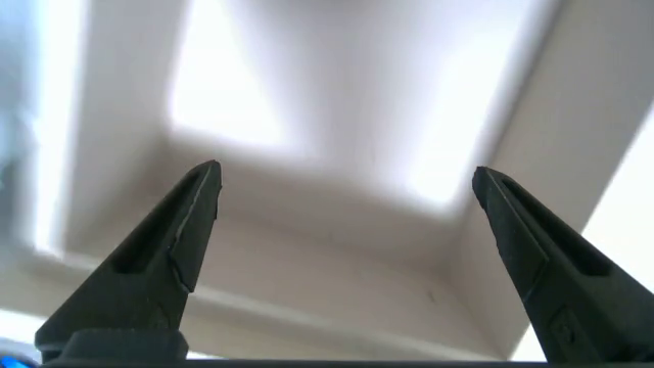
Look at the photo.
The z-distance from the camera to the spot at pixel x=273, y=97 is 313mm.
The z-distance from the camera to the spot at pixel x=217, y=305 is 222mm.
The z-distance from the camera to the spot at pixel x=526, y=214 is 95mm.
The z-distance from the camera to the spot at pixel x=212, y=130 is 322mm.
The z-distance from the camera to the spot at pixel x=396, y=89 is 314mm.
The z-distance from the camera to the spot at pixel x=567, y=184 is 231mm.
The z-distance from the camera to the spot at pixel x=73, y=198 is 205mm.
